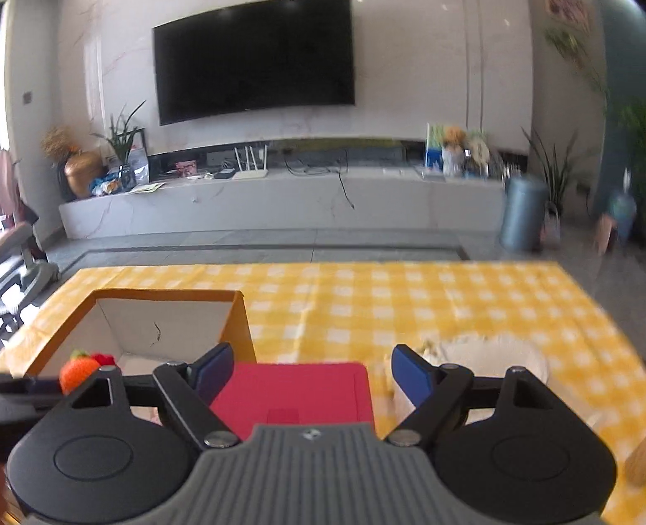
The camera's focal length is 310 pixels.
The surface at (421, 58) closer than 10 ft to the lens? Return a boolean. true
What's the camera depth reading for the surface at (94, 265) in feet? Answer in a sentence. The distance from the camera to the surface at (94, 265) is 4.7 ft.
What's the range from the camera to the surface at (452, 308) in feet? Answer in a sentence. The z-distance from the camera to the surface at (452, 308) is 1.4 ft.
